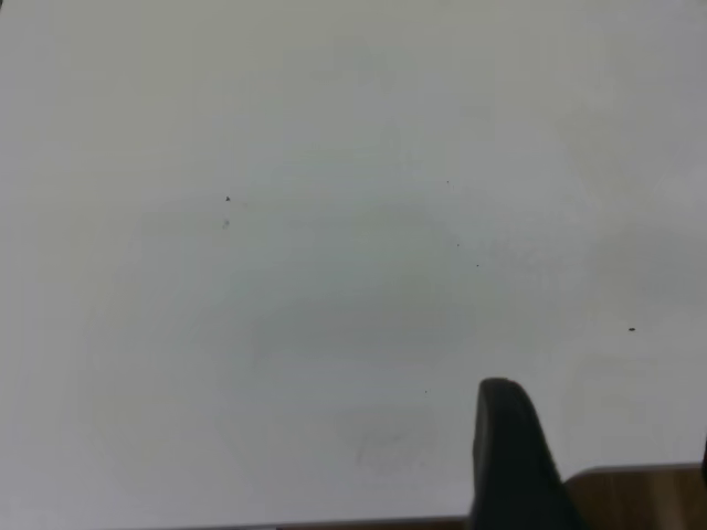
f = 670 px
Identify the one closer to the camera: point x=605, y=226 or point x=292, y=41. Point x=605, y=226.
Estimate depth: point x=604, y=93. Estimated at 53.1cm.
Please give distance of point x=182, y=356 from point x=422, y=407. I get 15.5cm.
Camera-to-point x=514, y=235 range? I'd estimate 47.5cm.
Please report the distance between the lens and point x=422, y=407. I'd say 41.8cm.
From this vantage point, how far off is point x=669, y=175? About 49.8cm from the camera.
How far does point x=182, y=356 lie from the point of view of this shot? I'd say 43.1cm.
